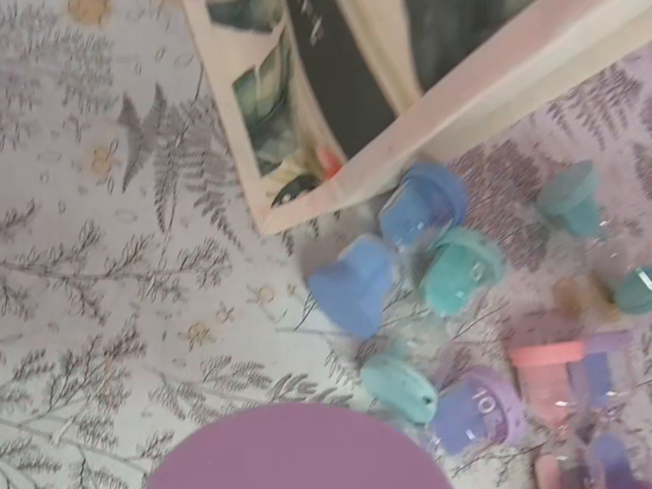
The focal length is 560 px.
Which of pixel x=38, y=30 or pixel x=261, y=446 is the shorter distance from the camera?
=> Pixel x=261, y=446.
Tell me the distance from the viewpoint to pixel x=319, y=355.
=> 31.1 cm.
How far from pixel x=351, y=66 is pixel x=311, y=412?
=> 16.6 cm.
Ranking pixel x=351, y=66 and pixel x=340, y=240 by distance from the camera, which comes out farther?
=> Pixel x=340, y=240.
